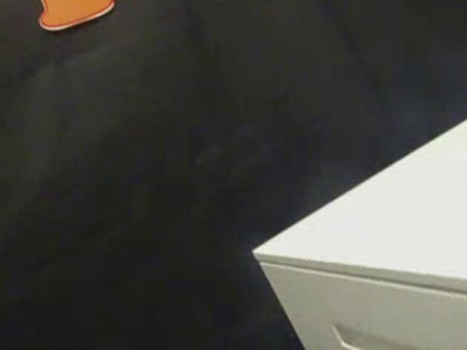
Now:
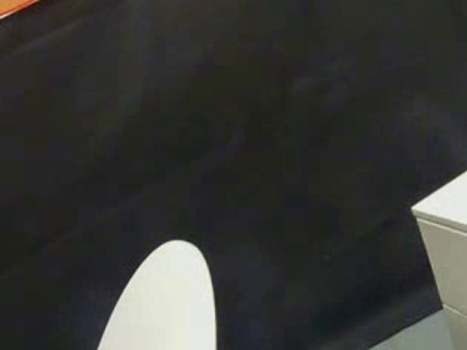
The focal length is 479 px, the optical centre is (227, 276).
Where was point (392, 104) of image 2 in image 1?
[298, 170]
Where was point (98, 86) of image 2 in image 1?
[5, 161]
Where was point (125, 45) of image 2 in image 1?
[30, 121]
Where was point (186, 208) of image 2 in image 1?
[93, 283]
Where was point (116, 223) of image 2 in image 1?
[24, 299]
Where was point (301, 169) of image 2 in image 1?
[207, 240]
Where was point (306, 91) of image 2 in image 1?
[207, 161]
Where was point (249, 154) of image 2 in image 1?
[153, 227]
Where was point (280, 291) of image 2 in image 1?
out of view
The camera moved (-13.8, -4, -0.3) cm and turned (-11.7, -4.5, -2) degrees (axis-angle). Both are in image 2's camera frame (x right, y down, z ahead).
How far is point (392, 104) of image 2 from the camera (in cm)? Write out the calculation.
Match in image 1: (298, 170)
Lens distortion: too large to triangulate
Depth by eye ~ 114.8 cm
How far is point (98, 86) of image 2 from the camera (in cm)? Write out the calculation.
Match in image 1: (5, 161)
Lens distortion: too large to triangulate
Depth by eye ~ 93.7 cm
